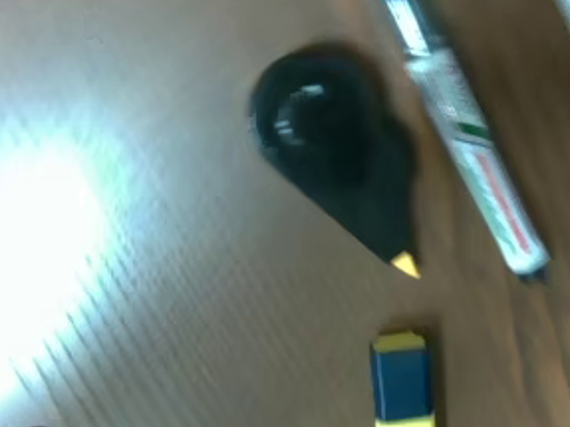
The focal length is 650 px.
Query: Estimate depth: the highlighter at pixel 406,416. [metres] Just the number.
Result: 0.26
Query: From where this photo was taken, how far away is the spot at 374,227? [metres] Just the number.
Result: 0.25
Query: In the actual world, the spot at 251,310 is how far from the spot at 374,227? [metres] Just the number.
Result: 0.06
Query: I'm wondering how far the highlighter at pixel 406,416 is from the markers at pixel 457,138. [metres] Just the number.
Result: 0.11
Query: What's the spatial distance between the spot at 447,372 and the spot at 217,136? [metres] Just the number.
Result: 0.14
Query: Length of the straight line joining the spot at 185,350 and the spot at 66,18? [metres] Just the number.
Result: 0.13
